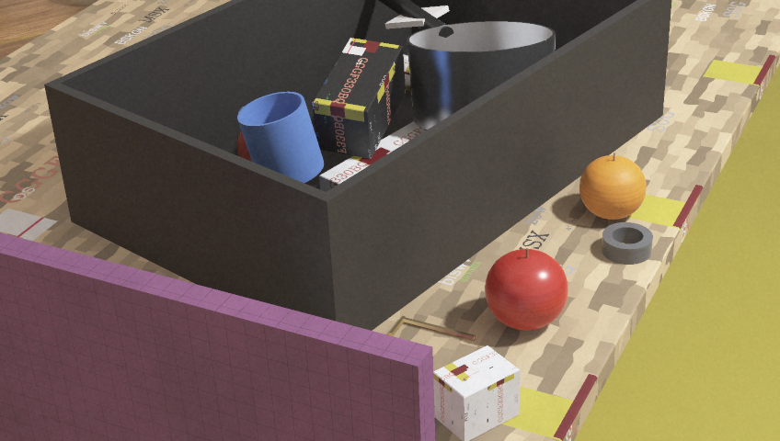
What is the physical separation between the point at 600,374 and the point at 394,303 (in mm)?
214

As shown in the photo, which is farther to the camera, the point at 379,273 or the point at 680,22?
the point at 680,22

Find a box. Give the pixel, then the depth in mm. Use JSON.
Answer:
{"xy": [360, 97], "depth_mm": 1457}

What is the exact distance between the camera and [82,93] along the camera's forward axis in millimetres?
1368

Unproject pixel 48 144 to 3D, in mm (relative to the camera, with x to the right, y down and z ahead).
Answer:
(-421, -93, 1636)

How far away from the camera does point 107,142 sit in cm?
135.8

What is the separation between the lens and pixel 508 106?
4.425 feet

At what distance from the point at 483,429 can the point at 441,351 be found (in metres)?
0.123

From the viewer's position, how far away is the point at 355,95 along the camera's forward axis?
1.461 m

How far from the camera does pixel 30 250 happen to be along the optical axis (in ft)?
2.890

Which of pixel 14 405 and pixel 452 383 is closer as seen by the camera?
pixel 14 405

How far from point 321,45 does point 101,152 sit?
0.416 metres

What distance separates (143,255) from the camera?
1.410m

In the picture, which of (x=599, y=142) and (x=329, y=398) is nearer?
(x=329, y=398)

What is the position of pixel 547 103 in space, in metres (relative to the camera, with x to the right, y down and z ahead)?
(0.167, -0.124, 1.409)

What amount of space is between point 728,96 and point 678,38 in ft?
0.604

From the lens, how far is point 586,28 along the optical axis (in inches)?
64.59

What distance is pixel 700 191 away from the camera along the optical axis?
4.868ft
